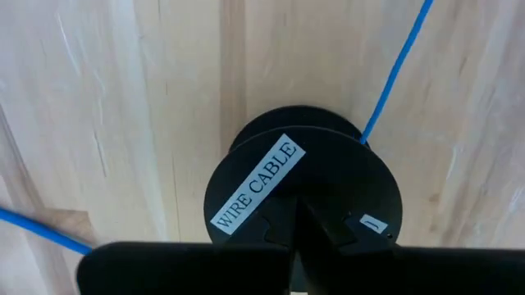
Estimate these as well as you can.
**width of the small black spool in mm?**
61 mm

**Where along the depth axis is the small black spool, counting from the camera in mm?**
87 mm

